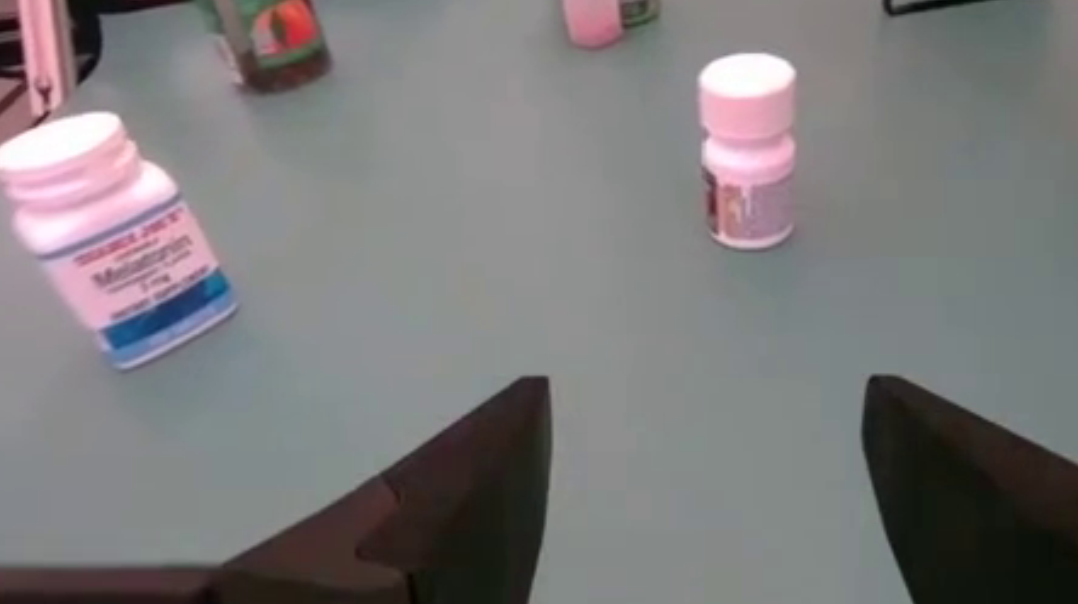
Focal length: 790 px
Is the white cap at [749, 81]'s pixel column index in the image higher than the white vial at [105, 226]'s? -> yes
If this photo were mirrored by mistake, on which side of the white cap at [749, 81] would the white vial appear, left or right? -> right
Measuring in pixels up from the bottom edge of the photo, is the white cap at [749, 81] at a lesser height than the white vial? -> no
Suppose the picture is drawn on a screen starting at its top row. Which shows up first, the white vial or the white cap at [749, 81]? -> the white cap
